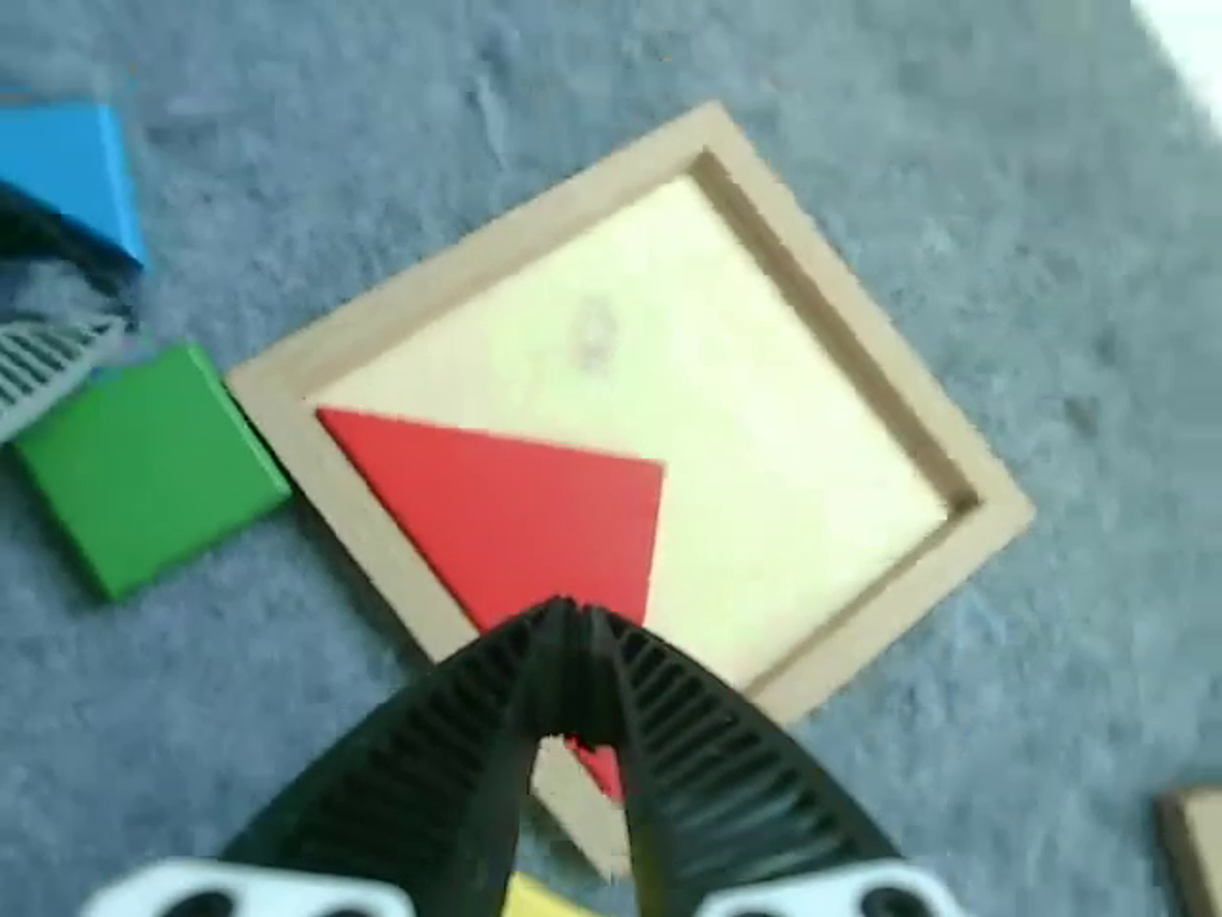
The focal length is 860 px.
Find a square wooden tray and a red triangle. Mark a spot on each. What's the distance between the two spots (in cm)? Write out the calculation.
Square wooden tray: pixel (774, 386), depth: about 18.2 cm
Red triangle: pixel (520, 524), depth: about 16.3 cm
Offset across the image: about 5.8 cm
Depth offset = 18.2 - 16.3 = 1.9 cm
Straight-line distance = sqrt(offset across the image^2 + depth offset^2) = sqrt(5.8^2 + 1.9^2) = 6.1 cm
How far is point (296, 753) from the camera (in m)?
0.16
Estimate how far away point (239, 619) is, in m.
0.16
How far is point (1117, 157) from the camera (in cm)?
21.5
